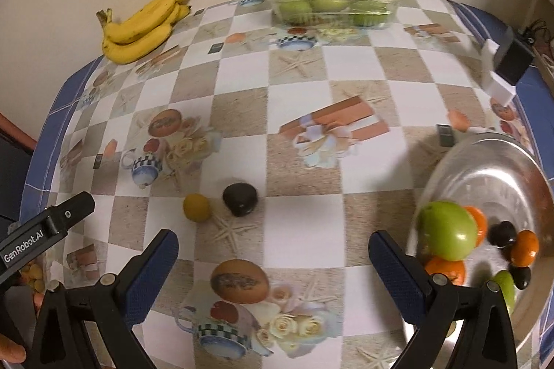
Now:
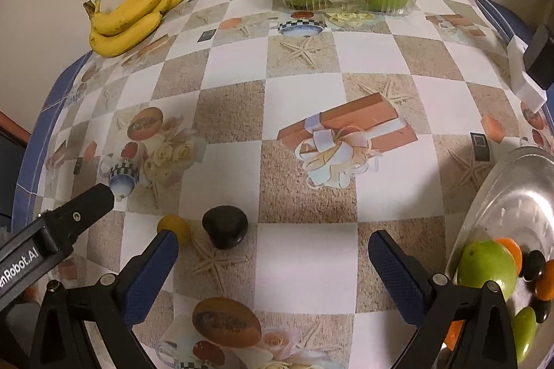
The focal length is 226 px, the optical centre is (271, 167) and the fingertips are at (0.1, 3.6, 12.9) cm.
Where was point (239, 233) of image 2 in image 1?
[250, 205]
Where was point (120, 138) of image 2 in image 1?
[142, 136]
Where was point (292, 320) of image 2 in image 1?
[294, 275]
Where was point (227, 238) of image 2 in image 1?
[241, 209]
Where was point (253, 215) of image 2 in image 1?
[261, 191]
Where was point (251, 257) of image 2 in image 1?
[261, 224]
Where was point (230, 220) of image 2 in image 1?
[244, 193]
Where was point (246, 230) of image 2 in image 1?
[256, 202]
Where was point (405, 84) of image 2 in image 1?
[381, 88]
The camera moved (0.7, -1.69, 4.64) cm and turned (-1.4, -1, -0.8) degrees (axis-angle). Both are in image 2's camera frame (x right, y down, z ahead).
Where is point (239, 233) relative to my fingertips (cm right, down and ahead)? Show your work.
In image 1: (250, 205)
Lens distortion: too large to triangulate
Depth ≈ 13.4 cm
Right of the camera ≈ -2.0 cm
Down from the camera ≈ 4.1 cm
From the fingertips = (right, down, depth) - fingertips = (-2.0, 4.1, 13.4) - (0.1, 3.6, 12.9) = (-2.1, 0.5, 0.5) cm
Would the fingertips close on that exact spot? maybe
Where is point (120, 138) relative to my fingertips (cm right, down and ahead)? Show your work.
In image 1: (142, 136)
Lens distortion: too large to triangulate
Depth ≈ 21.1 cm
Right of the camera ≈ -17.0 cm
Down from the camera ≈ -3.2 cm
From the fingertips = (right, down, depth) - fingertips = (-17.0, -3.2, 21.1) - (0.1, 3.6, 12.9) = (-17.1, -6.8, 8.2) cm
Would the fingertips close on that exact spot? no
